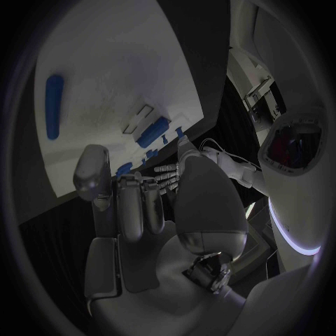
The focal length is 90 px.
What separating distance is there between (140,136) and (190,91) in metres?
0.116

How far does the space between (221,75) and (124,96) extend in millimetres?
193

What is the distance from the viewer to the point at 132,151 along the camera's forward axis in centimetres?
25.8

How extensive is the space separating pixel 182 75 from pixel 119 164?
0.266 m

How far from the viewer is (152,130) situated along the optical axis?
150 mm

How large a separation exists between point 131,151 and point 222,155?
45.8cm

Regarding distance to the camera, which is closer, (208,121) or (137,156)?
(137,156)

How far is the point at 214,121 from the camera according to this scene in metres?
0.489

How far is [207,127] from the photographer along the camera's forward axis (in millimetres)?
537

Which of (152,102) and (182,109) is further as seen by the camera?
(182,109)

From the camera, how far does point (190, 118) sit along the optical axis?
0.268m

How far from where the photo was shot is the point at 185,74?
10.7cm

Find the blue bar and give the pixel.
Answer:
[53, 105]

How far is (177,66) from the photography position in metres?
0.090

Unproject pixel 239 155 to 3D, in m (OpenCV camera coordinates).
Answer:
(1.022, -0.139, 1.060)

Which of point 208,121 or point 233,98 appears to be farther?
point 233,98

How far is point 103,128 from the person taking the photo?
0.116 m

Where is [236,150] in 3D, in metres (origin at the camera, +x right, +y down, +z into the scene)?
(0.978, -0.187, 1.083)
